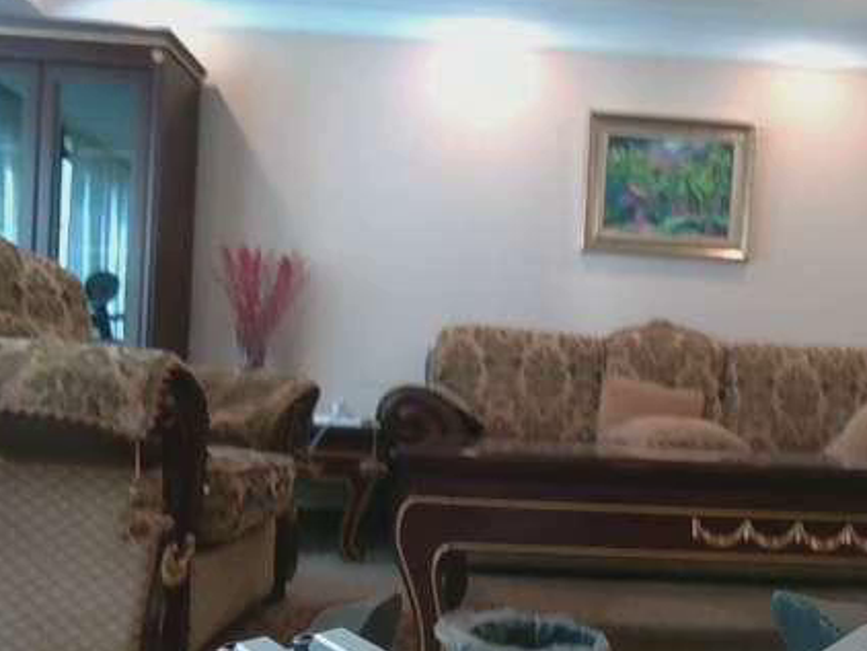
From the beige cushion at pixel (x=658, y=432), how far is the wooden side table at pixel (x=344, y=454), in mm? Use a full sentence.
The segment joining the beige cushion at pixel (x=658, y=432) and the wooden side table at pixel (x=344, y=454) has a length of 1144 mm.

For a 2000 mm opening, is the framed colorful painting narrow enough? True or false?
true

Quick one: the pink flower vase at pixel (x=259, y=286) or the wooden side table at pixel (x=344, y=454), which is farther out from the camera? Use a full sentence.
Depth comparison of the wooden side table at pixel (x=344, y=454) and the pink flower vase at pixel (x=259, y=286): the farther is the pink flower vase.

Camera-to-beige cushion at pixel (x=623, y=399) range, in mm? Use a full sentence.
The beige cushion at pixel (x=623, y=399) sits 3421 mm from the camera.

